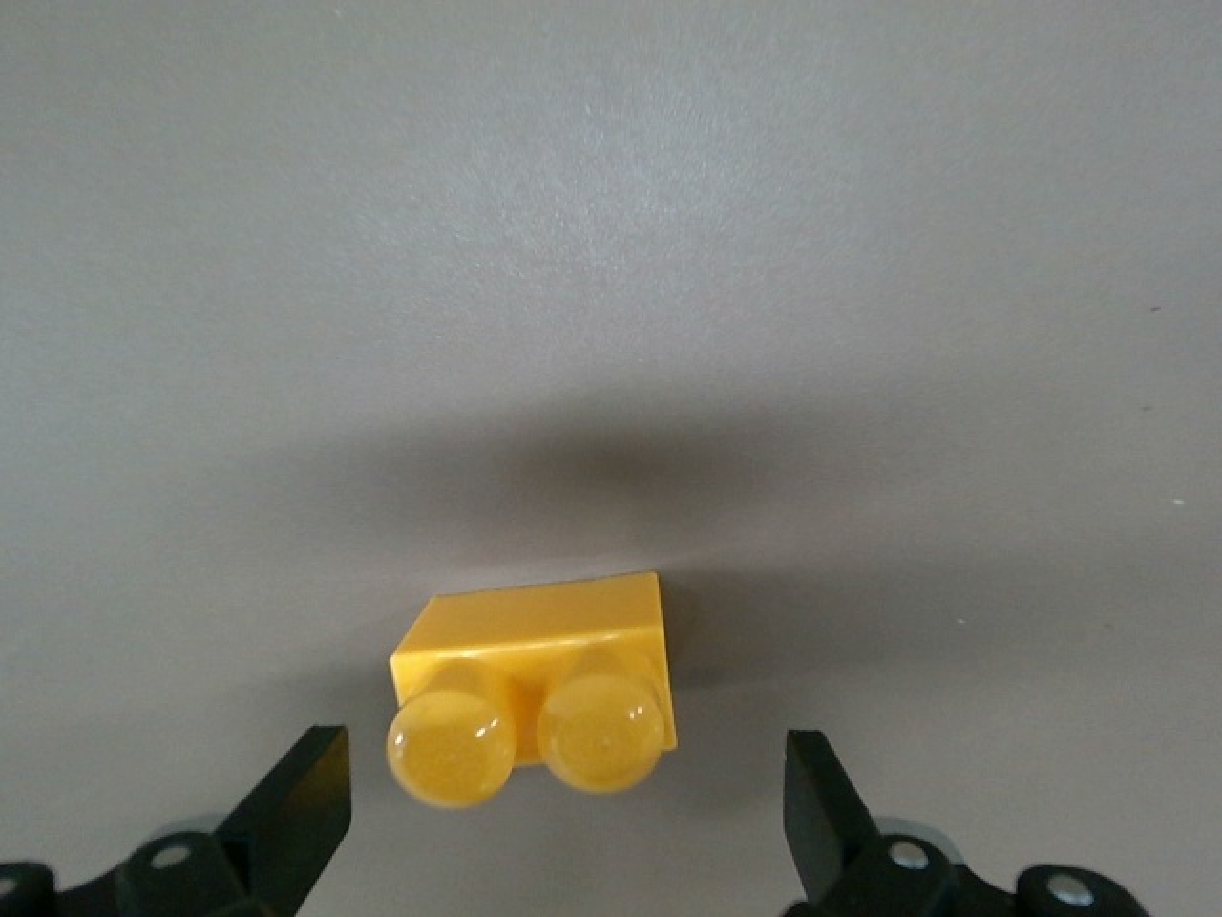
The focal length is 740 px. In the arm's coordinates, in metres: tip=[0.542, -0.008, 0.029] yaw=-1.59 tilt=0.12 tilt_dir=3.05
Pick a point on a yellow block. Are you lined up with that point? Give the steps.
Yellow block: pixel (545, 679)
Going straight down, the gripper lands at: (570, 746)
Gap right in the picture: about -0.005 m
Gap up in the picture: about 0.012 m
Picture right, in the arm's axes = (cos(yaw), sin(yaw)) = (cos(-1.59), sin(-1.59)) = (-0.019, -1.000)
Picture up, in the arm's axes = (-sin(yaw), cos(yaw)) = (1.000, -0.019)
Move = gap right * picture right + gap up * picture up = -0.005 * (-0.019, -1.000) + 0.012 * (1.000, -0.019) = (0.012, 0.005) m
Goal = tip + move = (0.542, -0.008) + (0.012, 0.005) = (0.554, -0.003) m
Distance to move = sqrt(0.012^2 + 0.005^2) = 0.013 m
Lined up (within 0.02 m)? 0.013 < 0.02, so yes
